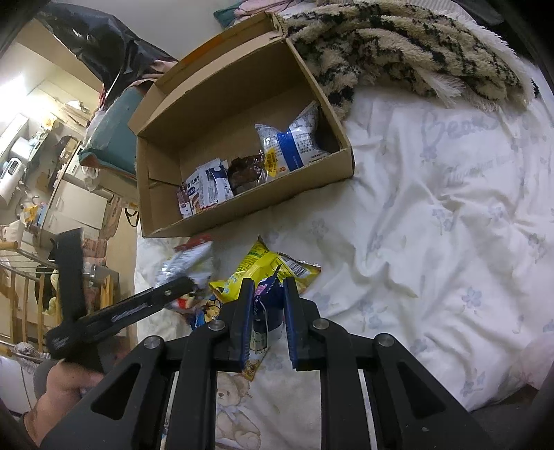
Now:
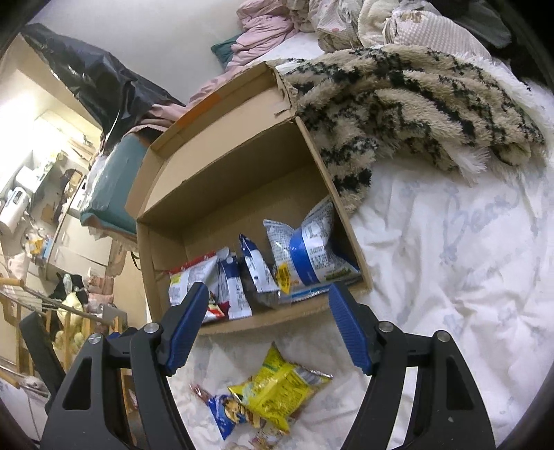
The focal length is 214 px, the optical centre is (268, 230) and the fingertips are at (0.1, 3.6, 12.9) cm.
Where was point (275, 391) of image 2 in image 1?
[258, 275]
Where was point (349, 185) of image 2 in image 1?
[333, 101]
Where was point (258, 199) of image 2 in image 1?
[250, 116]
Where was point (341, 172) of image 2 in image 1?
[327, 90]
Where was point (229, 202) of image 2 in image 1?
[224, 120]
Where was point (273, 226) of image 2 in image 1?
[263, 127]
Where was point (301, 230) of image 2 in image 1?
[288, 125]
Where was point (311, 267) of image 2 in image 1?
[296, 151]
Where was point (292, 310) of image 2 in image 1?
[277, 183]
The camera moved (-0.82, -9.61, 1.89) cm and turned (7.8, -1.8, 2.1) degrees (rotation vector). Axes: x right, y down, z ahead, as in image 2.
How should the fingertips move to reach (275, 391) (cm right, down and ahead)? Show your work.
Match in image 1: (258, 275)
Lens distortion: too large to triangulate
Depth by eye ≈ 17.7 cm
Right of the camera ≈ 0.7 cm
Down from the camera ≈ 16.9 cm
From the fingertips = (right, down, depth) - fingertips = (0.7, 16.9, 17.7) - (0.1, 3.6, 12.9) = (0.6, 13.3, 4.8) cm
Would closing now pinch that exact spot? no
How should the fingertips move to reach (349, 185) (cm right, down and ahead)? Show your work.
Match in image 1: (333, 101)
Lens distortion: too large to triangulate
Depth by eye ≈ 25.4 cm
Right of the camera ≈ 10.3 cm
Down from the camera ≈ -5.7 cm
From the fingertips = (right, down, depth) - fingertips = (10.3, -5.7, 25.4) - (0.1, 3.6, 12.9) = (10.2, -9.3, 12.5) cm
Would closing now pinch that exact spot? no
